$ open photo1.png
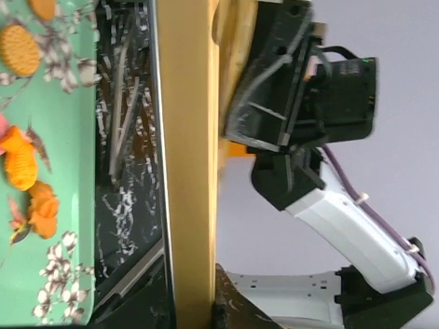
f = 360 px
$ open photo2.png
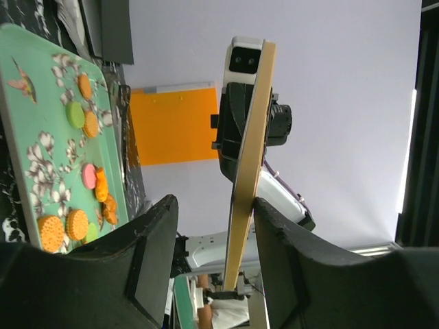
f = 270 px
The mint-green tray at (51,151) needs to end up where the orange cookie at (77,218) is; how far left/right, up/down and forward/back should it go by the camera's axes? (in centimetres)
right: 2.0 / down: 10.1 / forward: 3.2
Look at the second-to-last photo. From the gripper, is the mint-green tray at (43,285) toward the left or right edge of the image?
left
